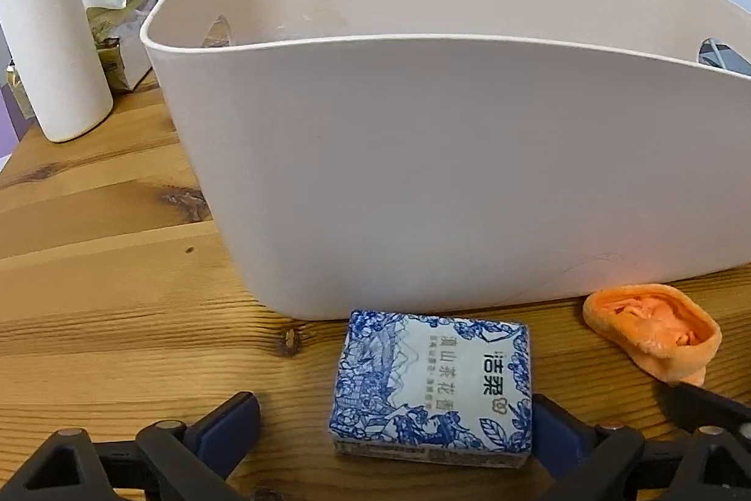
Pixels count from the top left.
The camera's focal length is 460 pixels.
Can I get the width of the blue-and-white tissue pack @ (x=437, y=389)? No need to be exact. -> Around 2 inches, I'd say.
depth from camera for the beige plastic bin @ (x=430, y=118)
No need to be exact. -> The depth is 4 inches.
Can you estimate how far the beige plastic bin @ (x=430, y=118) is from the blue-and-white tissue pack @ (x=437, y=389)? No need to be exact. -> Around 3 inches, point to point.
